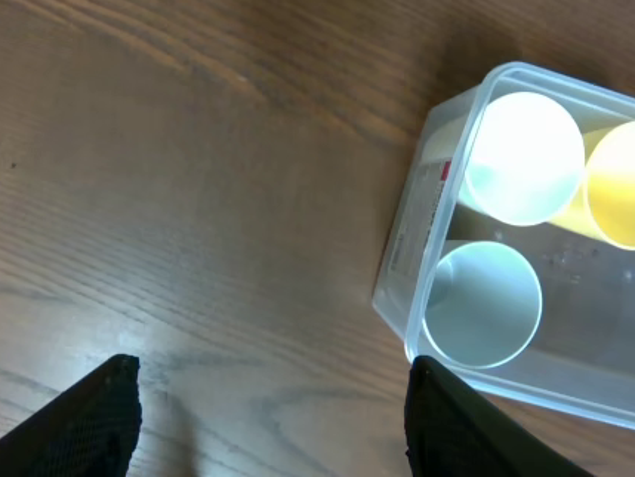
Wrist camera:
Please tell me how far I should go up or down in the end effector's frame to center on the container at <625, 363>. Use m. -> Down 0.217 meters
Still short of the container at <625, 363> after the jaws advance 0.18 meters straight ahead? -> Yep
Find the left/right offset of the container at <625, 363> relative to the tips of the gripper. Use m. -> Right 0.301 meters
